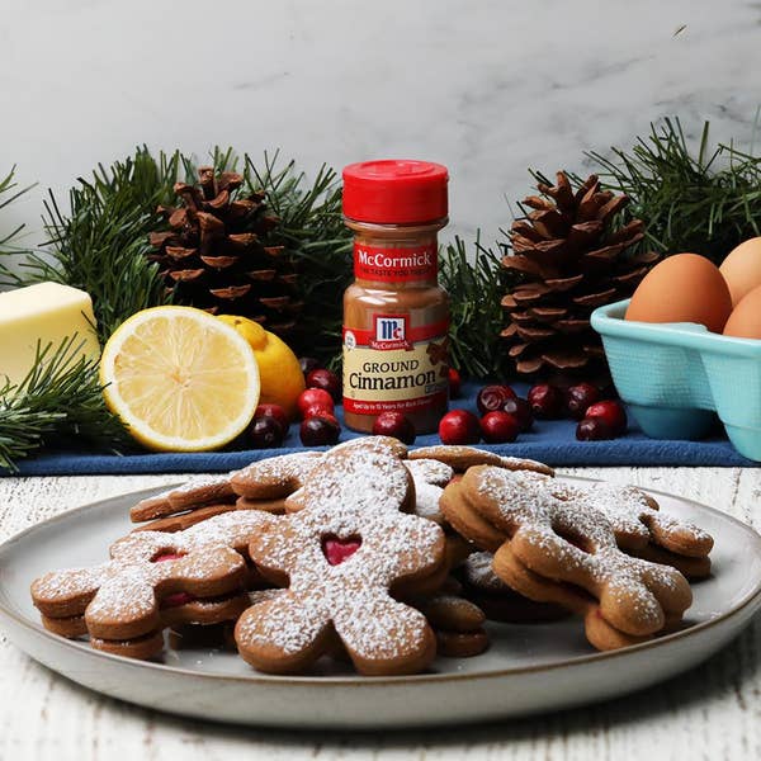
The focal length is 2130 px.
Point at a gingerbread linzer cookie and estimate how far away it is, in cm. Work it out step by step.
Position in the image: (566, 552)
Endpoints: (452, 483), (680, 618)
Size in the image = √((680 − 452)² + (618 − 483)²) = 265 px
Physical size ≈ 7.6 cm
Depth = focal length × physical size ÷ size in the image = 2130 × 7.6 ÷ 265 = 61.1 cm
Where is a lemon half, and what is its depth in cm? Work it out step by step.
Position in the image: (180, 379)
Endpoints: (105, 345), (254, 411)
Size in the image = √((254 − 105)² + (411 − 345)²) = 163 px
Physical size ≈ 6.5 cm
Depth = focal length × physical size ÷ size in the image = 2130 × 6.5 ÷ 163 = 84.9 cm
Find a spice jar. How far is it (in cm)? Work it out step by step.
Position in the image: (395, 293)
Endpoints: (395, 161), (417, 433)
Size in the image = √((417 − 395)² + (433 − 161)²) = 273 px
Physical size ≈ 10.9 cm
Depth = focal length × physical size ÷ size in the image = 2130 × 10.9 ÷ 273 = 85.0 cm
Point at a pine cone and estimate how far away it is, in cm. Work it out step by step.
Position in the image: (567, 275)
Endpoints: (542, 372), (595, 176)
Size in the image = √((595 − 542)² + (372 − 176)²) = 203 px
Physical size ≈ 8.6 cm
Depth = focal length × physical size ÷ size in the image = 2130 × 8.6 ÷ 203 = 90.2 cm
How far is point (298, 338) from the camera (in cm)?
97.3
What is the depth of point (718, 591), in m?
0.65
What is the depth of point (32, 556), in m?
0.68
